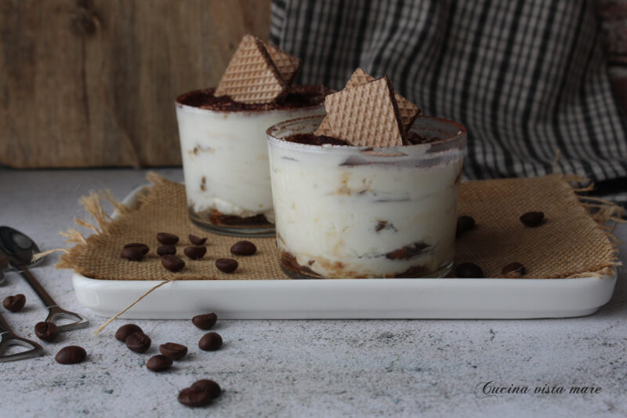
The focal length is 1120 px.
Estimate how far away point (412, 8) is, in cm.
69.1
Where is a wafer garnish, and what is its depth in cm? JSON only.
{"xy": [401, 102], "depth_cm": 48.0}
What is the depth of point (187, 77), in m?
0.727
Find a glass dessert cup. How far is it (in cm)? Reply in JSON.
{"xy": [366, 203], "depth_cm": 46.1}
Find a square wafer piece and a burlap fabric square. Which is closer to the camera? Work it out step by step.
Square wafer piece: at (365, 115), depth ≈ 46.9 cm
Burlap fabric square: at (480, 244), depth ≈ 53.2 cm
Comparison: 46.9 < 53.2
Answer: square wafer piece
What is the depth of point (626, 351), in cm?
44.7
